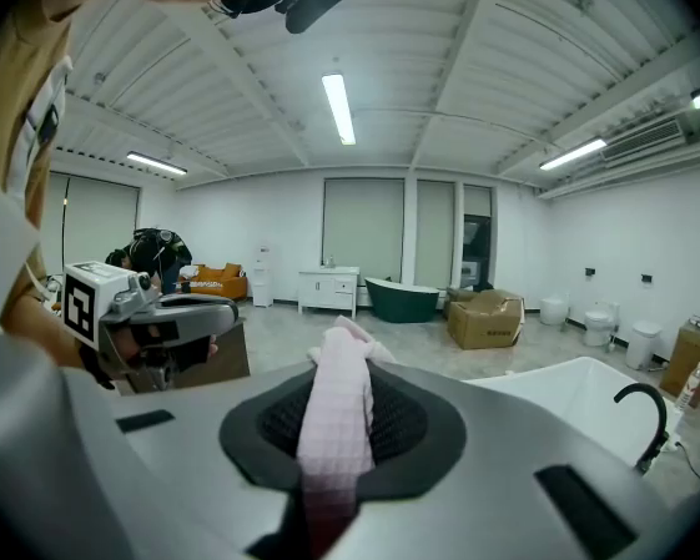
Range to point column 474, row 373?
5.1 ft.
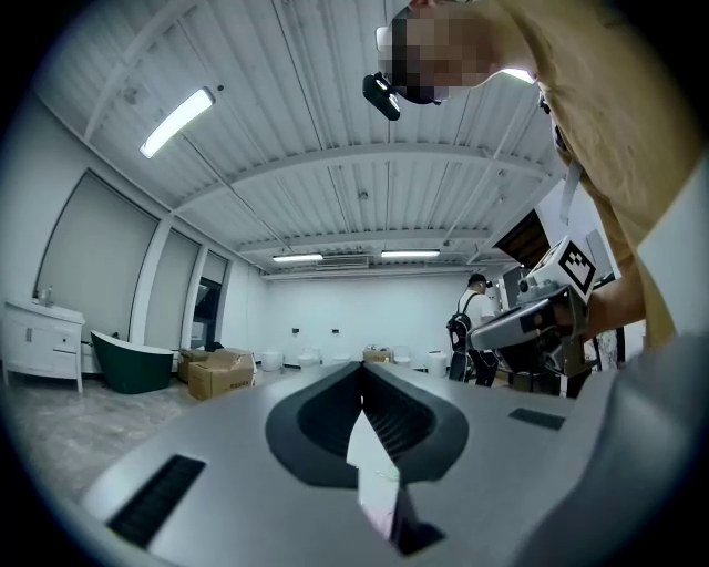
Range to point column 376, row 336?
13.4 ft.
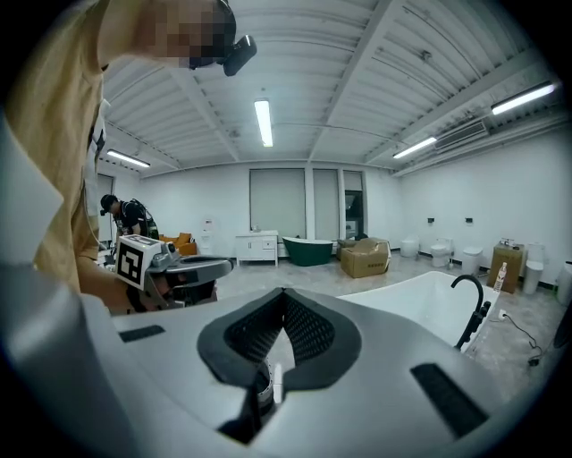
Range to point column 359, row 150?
9.9 ft.
